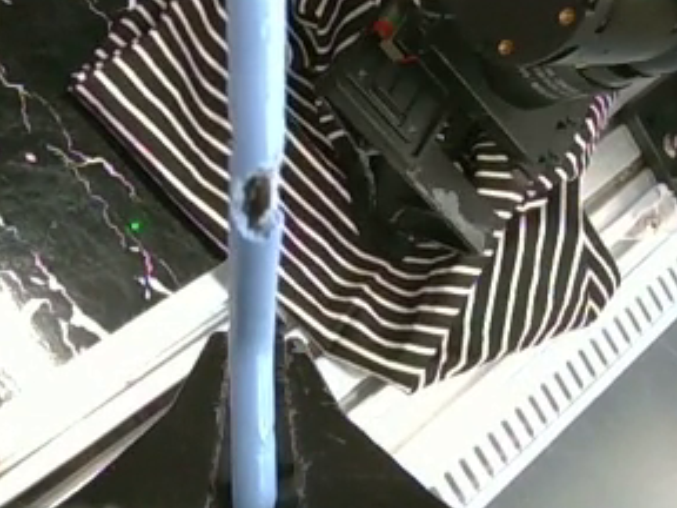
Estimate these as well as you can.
Operator: Okay, the surface at <231, 415> versus the surface at <290, 328>: which one's closer to the camera?
Robot: the surface at <231, 415>
Operator: For the surface at <506, 408> and the surface at <483, 186>, which is farther from the camera?
Robot: the surface at <506, 408>
Operator: Okay, the surface at <666, 445> versus the surface at <99, 328>: which one's closer to the camera?
Robot: the surface at <99, 328>
Operator: Tell me the distance between the surface at <231, 415> and the surface at <483, 186>. No need to be exact.
Robot: 288mm
Operator: At what distance from the camera does the surface at <161, 448> appear? No need to be exact.
Robot: 93mm
Operator: How far apart, point to point, are the surface at <290, 328> and the surface at <99, 328>? No need to be exact.
Robot: 88mm
